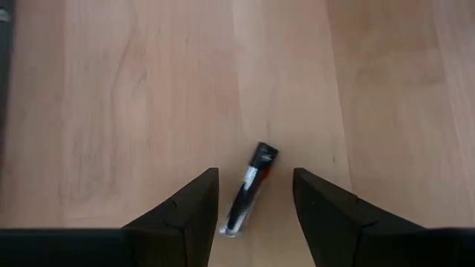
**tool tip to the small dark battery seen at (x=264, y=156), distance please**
About 0.5 inches.

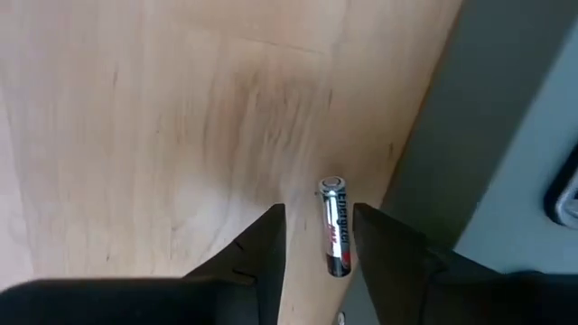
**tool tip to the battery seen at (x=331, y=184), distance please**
About 0.5 inches.

